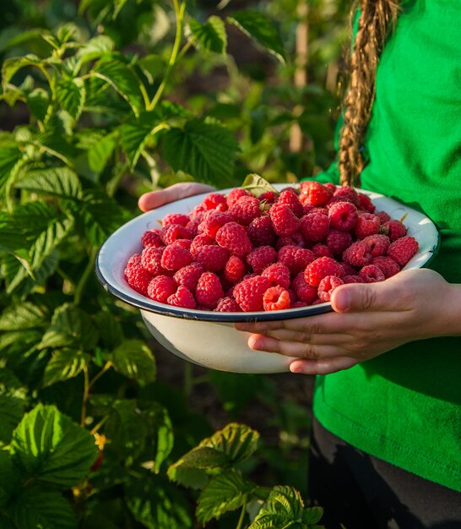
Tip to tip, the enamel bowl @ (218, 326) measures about 24.0 cm.
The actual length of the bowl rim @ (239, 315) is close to 22.5 cm.
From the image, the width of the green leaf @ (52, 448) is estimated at 6.8 cm.
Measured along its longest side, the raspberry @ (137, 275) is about 3.1 cm.
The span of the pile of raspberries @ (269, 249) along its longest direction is 21.7 cm.
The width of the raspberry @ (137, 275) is 1.8 cm.
